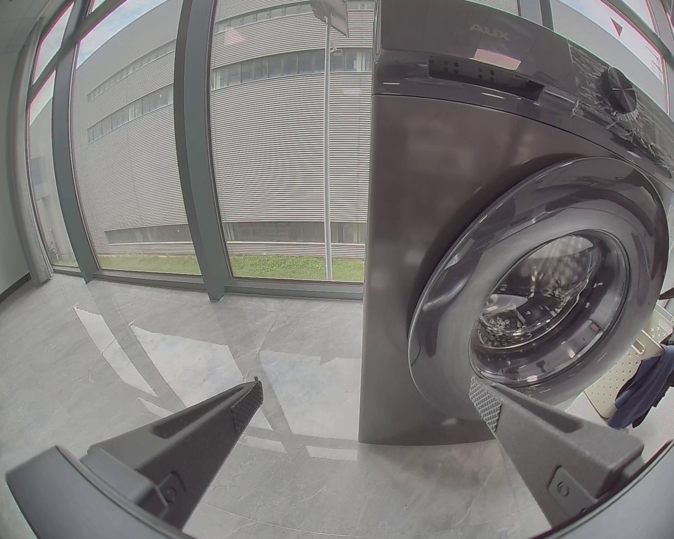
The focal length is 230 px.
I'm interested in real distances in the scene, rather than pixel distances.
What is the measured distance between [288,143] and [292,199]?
0.242 m

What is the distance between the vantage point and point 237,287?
3.861 feet

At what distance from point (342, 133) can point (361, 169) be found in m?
0.169

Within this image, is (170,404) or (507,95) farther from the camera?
(170,404)

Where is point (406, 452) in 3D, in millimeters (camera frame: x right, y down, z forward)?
(171, 482, 469)

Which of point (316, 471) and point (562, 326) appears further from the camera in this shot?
point (316, 471)

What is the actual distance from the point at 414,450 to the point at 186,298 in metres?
1.282

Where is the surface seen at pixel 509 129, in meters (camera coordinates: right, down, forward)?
(0.165, -0.138, 0.158)

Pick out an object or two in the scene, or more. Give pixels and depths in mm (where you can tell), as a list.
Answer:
- blue garment (650, 382)
- washing machine (432, 199): 210 mm

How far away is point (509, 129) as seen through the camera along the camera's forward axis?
158 mm

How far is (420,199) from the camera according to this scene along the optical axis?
0.697 ft

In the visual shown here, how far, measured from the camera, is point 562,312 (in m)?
0.329

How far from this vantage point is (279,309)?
3.466ft

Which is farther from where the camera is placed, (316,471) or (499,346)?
(316,471)

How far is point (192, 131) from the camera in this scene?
798 millimetres

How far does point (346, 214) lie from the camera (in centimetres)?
98.5

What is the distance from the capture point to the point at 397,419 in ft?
1.343

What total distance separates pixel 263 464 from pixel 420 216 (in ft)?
2.186
